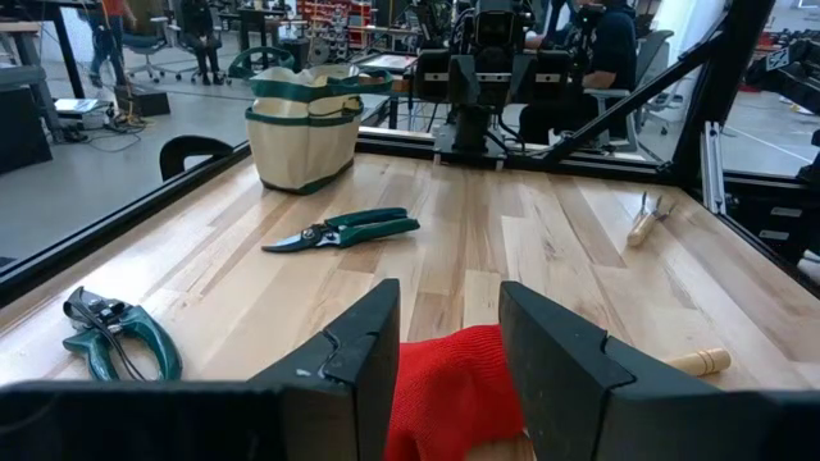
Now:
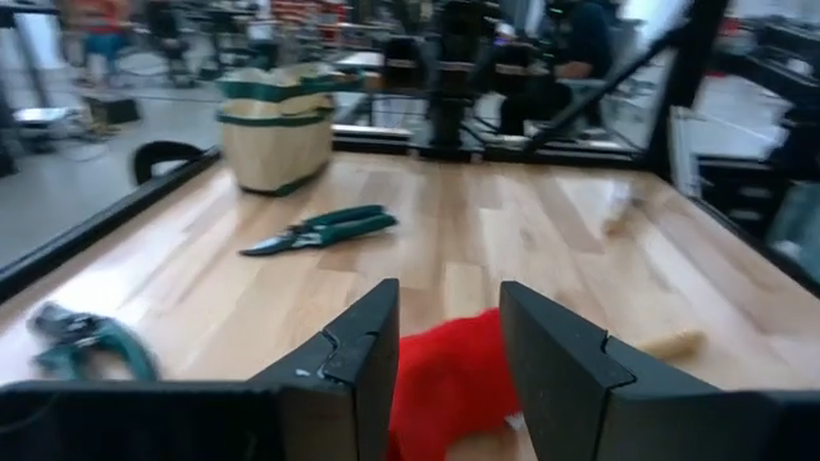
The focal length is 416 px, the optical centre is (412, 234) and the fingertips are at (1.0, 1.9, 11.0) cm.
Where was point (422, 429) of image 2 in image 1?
[441, 436]
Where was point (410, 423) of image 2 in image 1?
[429, 429]
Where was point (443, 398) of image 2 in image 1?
[463, 405]
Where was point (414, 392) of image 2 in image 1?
[433, 397]
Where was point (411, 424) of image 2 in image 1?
[430, 430]
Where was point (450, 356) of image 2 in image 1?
[470, 362]
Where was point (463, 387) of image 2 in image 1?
[481, 394]
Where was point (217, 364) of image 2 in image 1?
[239, 357]
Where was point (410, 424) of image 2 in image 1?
[429, 430]
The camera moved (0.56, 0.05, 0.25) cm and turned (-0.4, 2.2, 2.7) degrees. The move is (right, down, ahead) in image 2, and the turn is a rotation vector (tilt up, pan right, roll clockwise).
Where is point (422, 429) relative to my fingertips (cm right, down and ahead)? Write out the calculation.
In image 1: (441, 436)
Lens distortion: small, but the shift is too small to rely on once the turn is undone
Depth ≈ 20.2 cm
Right of the camera = (x − centre x) × depth ÷ focal length = (422 − 412) × 20.2 ÷ 416 = 0.5 cm
Down from the camera = (y − centre y) × depth ÷ focal length = (429 − 234) × 20.2 ÷ 416 = 9.5 cm
Offset = (right, down, depth) − fingertips = (0.5, 9.5, 20.2) − (1.0, 1.9, 11.0) = (-0.5, 7.6, 9.2) cm
Between the fingers? no
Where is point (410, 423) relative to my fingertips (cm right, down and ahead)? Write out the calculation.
In image 1: (429, 429)
Lens distortion: small
Corrected for the turn = (429, 429) rotated by (0.4, -2.2, -2.7) degrees = (422, 425)
Shift in x = 422 − 410 = 12 px
Pixels from centre = 422 − 412 = 10 px
Depth = (focal length × move right − pixels from centre × move ahead) ÷ shift = (416 × 0.56 − 10 × 0.25) ÷ 12 = (232.96 − 2.5) ÷ 12 = 230.46 ÷ 12 = 19.2 cm
Right of the camera = (x − centre x) × depth ÷ focal length = (410 − 412) × 19.2 ÷ 416 = -0.1 cm
Down from the camera = (y − centre y) × depth ÷ focal length = (423 − 234) × 19.2 ÷ 416 = 8.7 cm
Offset = (right, down, depth) − fingertips = (-0.1, 8.7, 19.2) − (1.0, 1.9, 11.0) = (-1.1, 6.8, 8.2) cm
Between the fingers? no
